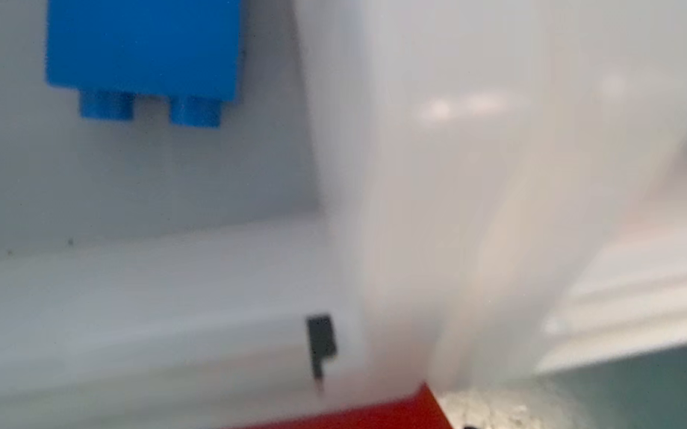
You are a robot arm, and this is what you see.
**Point (629, 402) vs point (270, 83): how much deeper into the scene is the first? Reply in plain English.**
It's 2.3 centimetres farther away.

**Please tell me the depth of point (178, 387) as seen from the camera. Reply in plain English.**
Maybe 7.0 centimetres.

**depth from camera for point (85, 86)
Reply in plain English.**
I'd estimate 8.4 centimetres.

**If I drew a straight line from point (309, 190) to point (85, 86), how long would it be? Reply in plain English.**
Close to 4.6 centimetres.

**Give me the depth of point (1, 174). Reply in plain English.**
Depth: 9.8 centimetres.

**What is the true 3D distance from point (270, 83) to point (178, 387)? Reply in plain English.**
Estimated: 5.6 centimetres.

**i need the depth for point (309, 190)
Reply in plain English.**
About 10.5 centimetres.

**If you stretched a string from point (1, 174) straight to point (64, 213), how long would it be? Reply in plain English.**
Around 1.4 centimetres.

